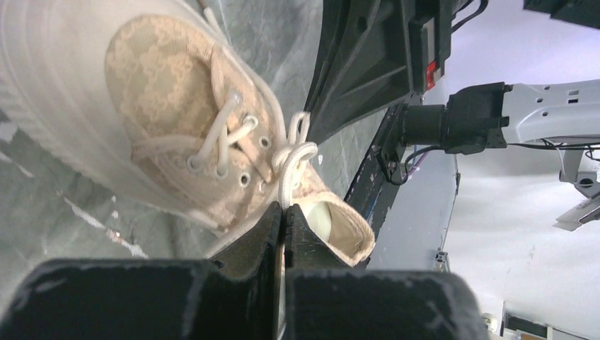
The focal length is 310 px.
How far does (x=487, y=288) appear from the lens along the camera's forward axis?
196.1 cm

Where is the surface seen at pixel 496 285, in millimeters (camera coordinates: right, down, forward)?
(1221, 704, 1872)

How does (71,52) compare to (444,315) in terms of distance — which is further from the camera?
(71,52)

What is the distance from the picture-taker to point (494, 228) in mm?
1404

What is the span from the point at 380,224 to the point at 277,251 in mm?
384

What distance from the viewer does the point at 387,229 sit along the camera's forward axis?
1.597 ft

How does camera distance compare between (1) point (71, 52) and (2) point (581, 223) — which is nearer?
(1) point (71, 52)

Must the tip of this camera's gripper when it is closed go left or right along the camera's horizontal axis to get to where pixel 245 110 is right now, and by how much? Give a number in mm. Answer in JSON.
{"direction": "left", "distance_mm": 24}

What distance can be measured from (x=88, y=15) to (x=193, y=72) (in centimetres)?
4.7

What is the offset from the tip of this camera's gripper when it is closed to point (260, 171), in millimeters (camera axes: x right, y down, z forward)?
(-16, -18, 26)

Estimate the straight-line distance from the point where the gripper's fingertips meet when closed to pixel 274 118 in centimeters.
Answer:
6.2

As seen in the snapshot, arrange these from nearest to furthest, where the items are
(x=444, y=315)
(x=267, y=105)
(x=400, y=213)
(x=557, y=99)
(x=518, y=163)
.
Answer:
(x=444, y=315) → (x=267, y=105) → (x=557, y=99) → (x=400, y=213) → (x=518, y=163)

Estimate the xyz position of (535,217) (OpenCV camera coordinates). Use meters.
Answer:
(0.949, 0.183, 1.210)

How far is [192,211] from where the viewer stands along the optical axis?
0.508 ft

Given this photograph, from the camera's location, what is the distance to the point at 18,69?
0.10 meters

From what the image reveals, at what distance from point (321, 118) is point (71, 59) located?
13.1 cm

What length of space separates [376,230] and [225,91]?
35.0 cm

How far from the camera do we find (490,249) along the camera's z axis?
1.58 metres

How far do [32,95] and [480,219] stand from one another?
1.60 metres

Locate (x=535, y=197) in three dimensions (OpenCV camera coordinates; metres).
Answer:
(0.873, 0.096, 1.117)

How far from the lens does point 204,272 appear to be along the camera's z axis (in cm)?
3.5

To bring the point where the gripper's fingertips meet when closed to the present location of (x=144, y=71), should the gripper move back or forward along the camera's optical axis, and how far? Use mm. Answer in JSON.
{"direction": "back", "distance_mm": 19}

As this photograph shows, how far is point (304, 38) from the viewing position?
11.30 inches

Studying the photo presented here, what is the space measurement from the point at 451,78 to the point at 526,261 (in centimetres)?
129.6

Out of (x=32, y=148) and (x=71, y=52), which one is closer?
(x=71, y=52)

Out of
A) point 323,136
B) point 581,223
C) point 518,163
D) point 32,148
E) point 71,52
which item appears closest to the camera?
point 71,52

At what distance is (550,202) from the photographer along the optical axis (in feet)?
3.62
